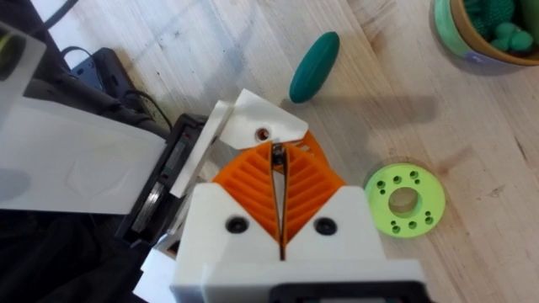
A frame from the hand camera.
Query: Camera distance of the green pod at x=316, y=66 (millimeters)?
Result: 340 millimeters
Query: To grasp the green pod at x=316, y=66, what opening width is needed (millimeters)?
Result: 33 millimeters
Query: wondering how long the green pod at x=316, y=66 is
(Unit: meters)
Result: 0.09 meters
